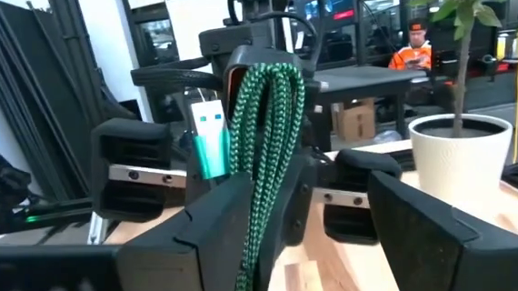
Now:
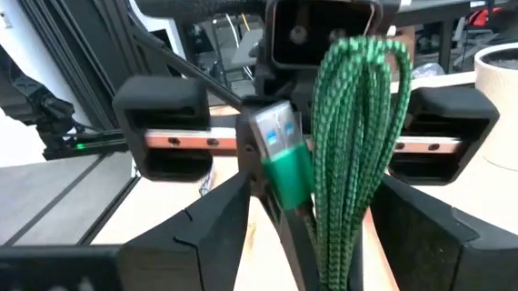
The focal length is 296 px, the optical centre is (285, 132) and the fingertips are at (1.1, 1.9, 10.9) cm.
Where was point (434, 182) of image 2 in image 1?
[365, 240]
